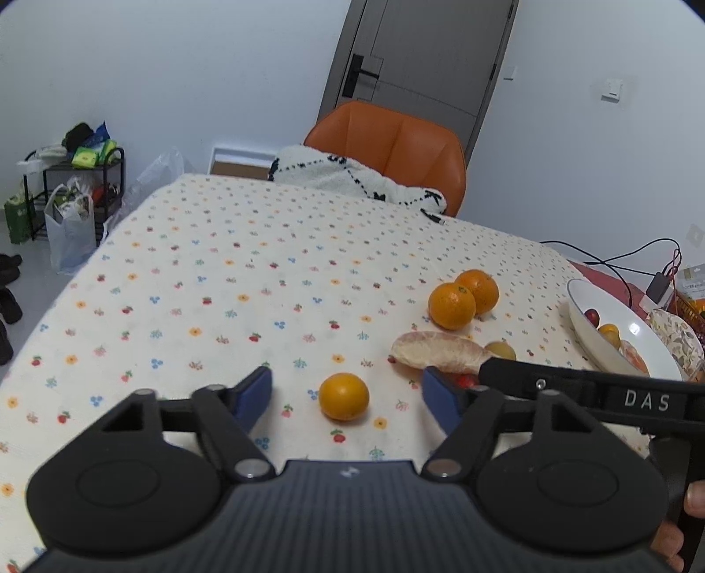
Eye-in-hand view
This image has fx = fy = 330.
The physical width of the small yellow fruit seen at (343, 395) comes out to 2.5 cm.
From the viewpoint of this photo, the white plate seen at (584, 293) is 35.9 cm away.
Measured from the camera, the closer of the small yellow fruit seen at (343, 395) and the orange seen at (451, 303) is the small yellow fruit.
